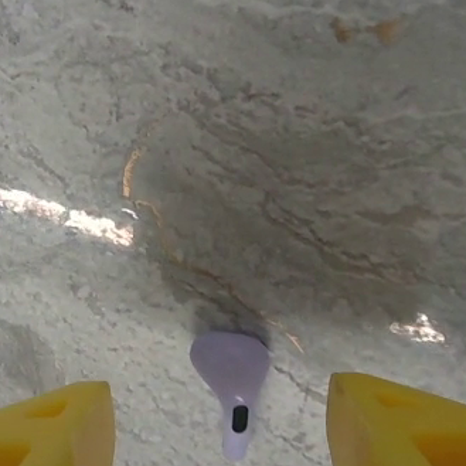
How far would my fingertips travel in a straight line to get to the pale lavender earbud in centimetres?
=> 2 centimeters.
